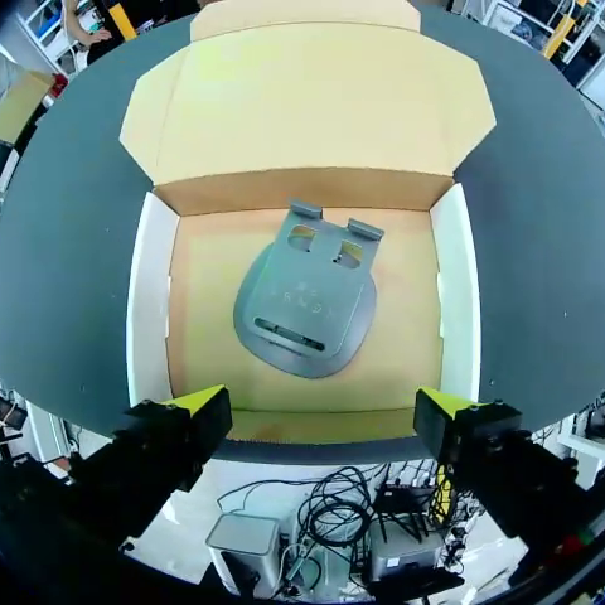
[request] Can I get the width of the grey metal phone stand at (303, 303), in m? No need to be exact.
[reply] Roughly 0.08 m
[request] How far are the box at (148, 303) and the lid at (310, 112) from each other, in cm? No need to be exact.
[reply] Roughly 15 cm
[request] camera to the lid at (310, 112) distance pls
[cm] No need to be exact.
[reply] Roughly 13 cm
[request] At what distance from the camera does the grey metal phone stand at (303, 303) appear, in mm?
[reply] Roughly 145 mm
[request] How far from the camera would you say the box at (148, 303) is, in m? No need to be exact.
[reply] Roughly 0.14 m
